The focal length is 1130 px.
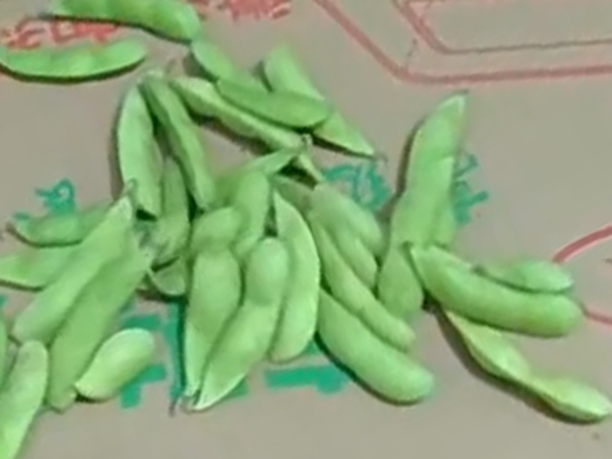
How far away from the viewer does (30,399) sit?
302 mm

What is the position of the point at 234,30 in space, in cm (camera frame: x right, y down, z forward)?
(-2.5, -6.7, 39.0)

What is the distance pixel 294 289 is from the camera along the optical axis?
32.5 cm

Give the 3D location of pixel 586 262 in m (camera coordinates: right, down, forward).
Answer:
(0.081, 0.010, 0.353)

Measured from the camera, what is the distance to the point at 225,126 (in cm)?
35.8

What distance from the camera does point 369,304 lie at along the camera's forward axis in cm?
32.4

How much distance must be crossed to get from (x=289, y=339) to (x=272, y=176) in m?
0.050

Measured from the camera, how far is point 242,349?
312 mm

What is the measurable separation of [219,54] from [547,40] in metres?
0.111

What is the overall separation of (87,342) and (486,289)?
0.112m

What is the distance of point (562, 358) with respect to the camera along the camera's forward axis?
0.333m

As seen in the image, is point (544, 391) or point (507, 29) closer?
point (544, 391)

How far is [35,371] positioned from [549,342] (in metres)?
0.145

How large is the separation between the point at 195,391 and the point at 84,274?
0.046 meters

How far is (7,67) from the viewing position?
0.368 m

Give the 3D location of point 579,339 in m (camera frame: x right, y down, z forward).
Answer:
(0.076, 0.032, 0.337)

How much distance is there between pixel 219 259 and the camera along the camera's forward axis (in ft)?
1.071

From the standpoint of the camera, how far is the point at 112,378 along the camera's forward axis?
0.309 m

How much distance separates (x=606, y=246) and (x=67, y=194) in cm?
16.3
